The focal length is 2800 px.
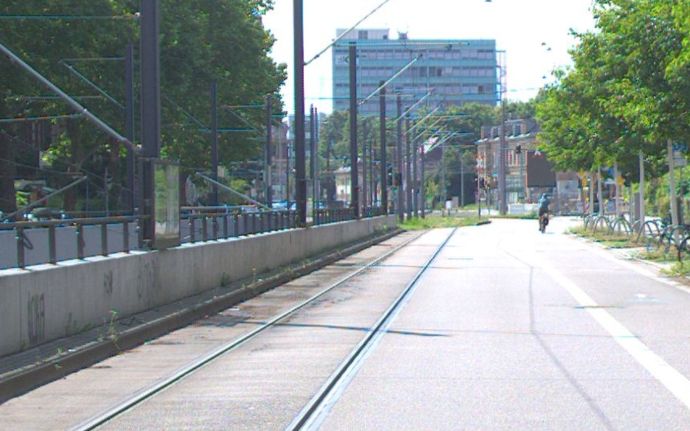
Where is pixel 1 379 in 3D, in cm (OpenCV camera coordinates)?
(-268, 127, 2209)

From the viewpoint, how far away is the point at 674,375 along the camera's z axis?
24.6 metres

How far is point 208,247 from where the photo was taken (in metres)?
40.1

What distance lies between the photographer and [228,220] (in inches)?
1768

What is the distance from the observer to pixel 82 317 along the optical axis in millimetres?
28210

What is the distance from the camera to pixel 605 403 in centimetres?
2095

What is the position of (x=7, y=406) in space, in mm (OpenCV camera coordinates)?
(-2473, 1400, 20734)

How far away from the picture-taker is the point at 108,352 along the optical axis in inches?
1033

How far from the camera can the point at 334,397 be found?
70.6 ft

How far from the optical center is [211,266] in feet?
132

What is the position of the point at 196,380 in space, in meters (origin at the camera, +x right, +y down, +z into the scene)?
(-1.27, 1.40, 24.02)

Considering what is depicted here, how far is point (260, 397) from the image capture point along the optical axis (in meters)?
21.7

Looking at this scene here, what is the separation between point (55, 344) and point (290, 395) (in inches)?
204

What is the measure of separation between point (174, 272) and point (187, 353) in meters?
7.68
